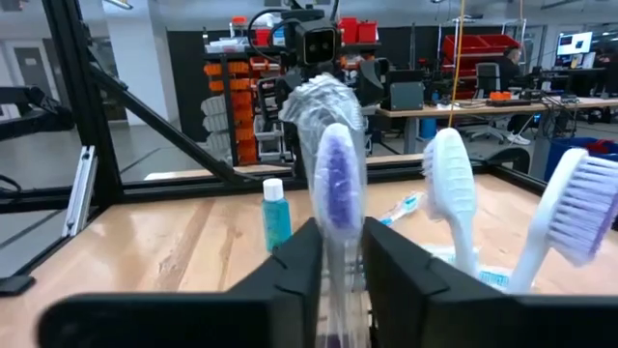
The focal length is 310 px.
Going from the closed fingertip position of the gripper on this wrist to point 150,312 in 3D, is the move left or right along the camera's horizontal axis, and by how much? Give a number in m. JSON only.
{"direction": "left", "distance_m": 0.028}

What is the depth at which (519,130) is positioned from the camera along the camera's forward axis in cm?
357.4

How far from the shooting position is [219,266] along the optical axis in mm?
353

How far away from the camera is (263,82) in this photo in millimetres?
396

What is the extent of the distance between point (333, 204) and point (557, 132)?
320.0cm

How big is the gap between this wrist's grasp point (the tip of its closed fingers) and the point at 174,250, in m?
0.34

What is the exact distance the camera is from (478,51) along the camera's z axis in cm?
421.1

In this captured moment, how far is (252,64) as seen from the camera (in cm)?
205.0

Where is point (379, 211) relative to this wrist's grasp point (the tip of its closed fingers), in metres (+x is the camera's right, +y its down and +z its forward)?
(0.093, 0.037, 0.363)

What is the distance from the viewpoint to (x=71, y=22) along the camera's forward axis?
0.45 metres

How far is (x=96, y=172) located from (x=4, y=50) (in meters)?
5.11

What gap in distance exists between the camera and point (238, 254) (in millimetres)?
373

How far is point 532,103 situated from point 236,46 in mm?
2187

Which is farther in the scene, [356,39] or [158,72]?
[158,72]

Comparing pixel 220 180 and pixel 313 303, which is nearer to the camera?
pixel 313 303

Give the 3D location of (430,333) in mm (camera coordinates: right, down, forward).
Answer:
(22, 29, 57)

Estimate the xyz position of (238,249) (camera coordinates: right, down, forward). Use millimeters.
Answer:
(-90, 93, 385)

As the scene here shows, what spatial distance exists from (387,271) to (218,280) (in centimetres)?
28.9

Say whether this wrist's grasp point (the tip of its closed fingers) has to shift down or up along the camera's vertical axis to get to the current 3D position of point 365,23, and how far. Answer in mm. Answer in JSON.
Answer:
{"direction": "up", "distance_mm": 1016}

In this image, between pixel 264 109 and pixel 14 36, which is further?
pixel 14 36

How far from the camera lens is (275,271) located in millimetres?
66

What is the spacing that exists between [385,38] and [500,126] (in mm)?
2005

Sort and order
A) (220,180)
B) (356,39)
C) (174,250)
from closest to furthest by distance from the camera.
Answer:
(174,250), (220,180), (356,39)

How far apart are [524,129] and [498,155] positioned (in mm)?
3643

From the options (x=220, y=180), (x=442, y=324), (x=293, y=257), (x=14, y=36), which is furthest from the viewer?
(x=14, y=36)

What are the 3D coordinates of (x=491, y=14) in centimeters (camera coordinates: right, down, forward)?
(260.9, -233.8, 447.1)

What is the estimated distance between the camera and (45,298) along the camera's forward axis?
310 mm
